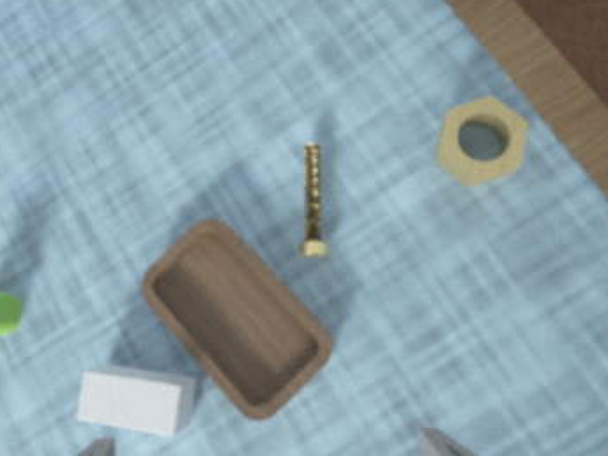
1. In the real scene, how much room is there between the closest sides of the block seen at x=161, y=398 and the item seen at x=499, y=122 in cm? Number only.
14.4
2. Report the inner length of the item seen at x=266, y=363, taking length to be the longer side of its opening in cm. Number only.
7.3
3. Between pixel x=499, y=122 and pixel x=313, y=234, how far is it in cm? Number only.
9.1
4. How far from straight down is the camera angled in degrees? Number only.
9
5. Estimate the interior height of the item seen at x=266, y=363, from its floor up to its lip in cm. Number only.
0.8
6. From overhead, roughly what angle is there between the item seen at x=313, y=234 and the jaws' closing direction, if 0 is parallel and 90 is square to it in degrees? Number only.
88
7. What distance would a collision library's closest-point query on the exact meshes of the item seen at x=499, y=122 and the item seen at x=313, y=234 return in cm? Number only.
5.0
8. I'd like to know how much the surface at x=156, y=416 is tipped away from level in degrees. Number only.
0
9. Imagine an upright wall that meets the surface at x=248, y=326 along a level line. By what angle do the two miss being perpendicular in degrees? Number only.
0
